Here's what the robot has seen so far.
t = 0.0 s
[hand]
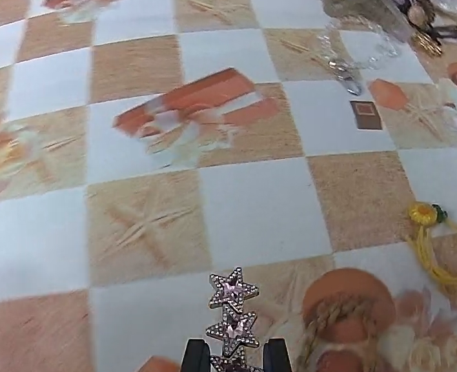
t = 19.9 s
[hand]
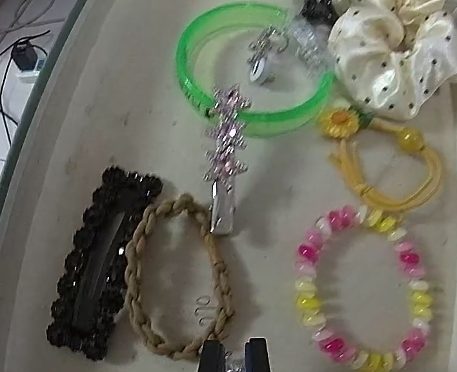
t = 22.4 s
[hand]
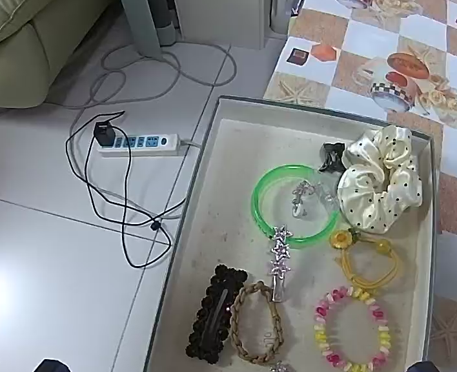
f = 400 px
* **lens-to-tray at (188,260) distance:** 0.334m
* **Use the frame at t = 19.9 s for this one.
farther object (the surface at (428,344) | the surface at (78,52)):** The surface at (78,52)
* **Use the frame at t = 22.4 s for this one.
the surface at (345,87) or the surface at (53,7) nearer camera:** The surface at (345,87)
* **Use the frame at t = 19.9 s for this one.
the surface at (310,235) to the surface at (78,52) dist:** 0.141m
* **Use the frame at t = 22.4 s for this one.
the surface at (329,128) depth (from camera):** 0.377m
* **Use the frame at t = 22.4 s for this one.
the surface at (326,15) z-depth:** 0.473m
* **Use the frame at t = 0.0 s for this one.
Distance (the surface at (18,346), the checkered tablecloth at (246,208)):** 0.147m
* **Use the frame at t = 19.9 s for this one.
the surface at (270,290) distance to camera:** 0.158m
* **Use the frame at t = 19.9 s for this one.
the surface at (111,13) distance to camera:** 0.207m
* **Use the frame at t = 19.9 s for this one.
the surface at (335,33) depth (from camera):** 0.189m
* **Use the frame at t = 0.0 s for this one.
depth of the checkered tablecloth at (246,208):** 0.222m
